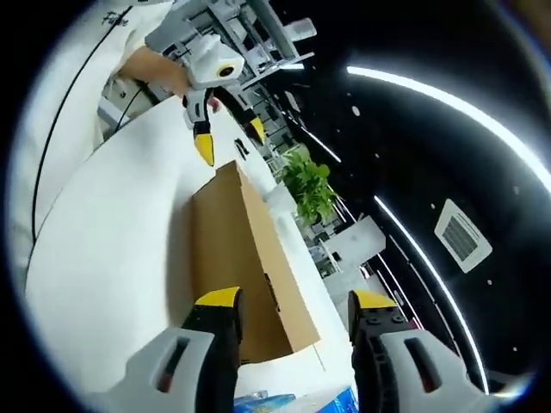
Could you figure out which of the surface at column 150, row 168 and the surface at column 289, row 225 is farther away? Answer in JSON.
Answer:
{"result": "surface at column 289, row 225"}
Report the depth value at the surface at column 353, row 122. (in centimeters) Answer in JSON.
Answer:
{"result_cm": 333.1}
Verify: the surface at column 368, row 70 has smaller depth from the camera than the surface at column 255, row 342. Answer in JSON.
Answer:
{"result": false}
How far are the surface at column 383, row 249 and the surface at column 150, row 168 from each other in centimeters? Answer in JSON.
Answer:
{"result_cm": 616.2}
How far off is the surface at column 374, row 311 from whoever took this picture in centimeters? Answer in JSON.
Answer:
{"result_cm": 7.4}
